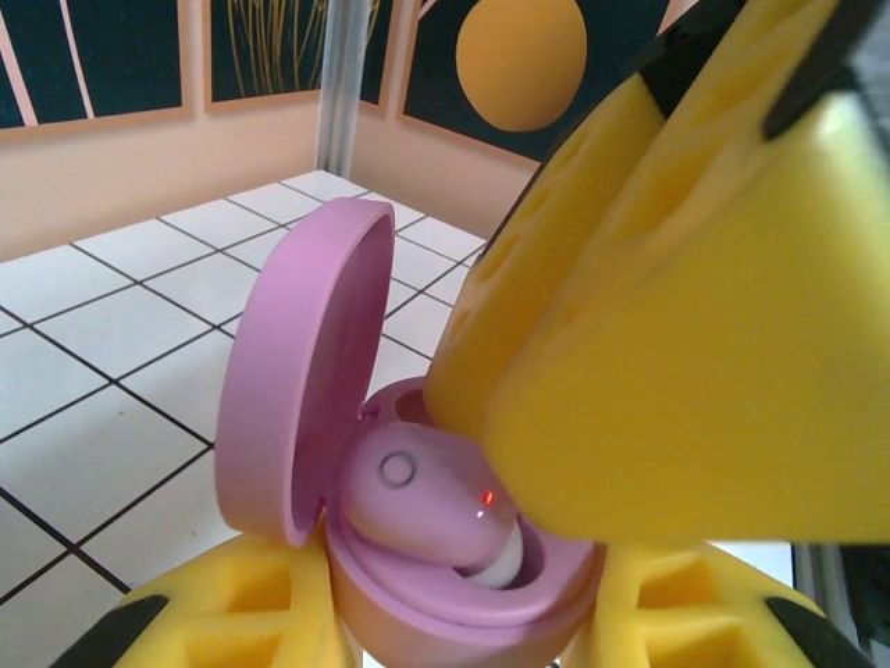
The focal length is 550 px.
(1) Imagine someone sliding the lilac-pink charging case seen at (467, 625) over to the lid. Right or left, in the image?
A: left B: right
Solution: A
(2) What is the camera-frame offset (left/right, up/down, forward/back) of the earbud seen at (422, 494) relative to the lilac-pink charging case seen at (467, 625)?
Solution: 5 mm left, 13 mm up, 5 mm forward
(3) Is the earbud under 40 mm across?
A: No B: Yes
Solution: B
